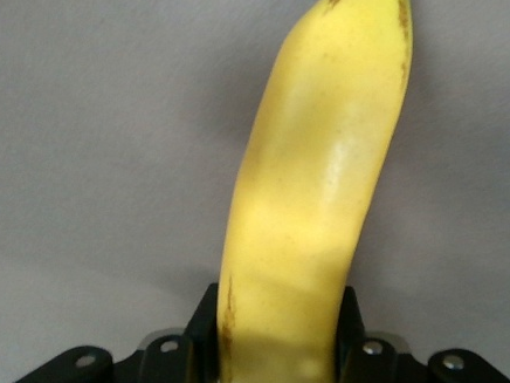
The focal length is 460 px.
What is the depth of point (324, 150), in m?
0.113
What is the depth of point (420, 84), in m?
0.144
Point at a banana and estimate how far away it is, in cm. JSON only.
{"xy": [330, 108], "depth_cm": 11.2}
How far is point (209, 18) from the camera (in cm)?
14.4
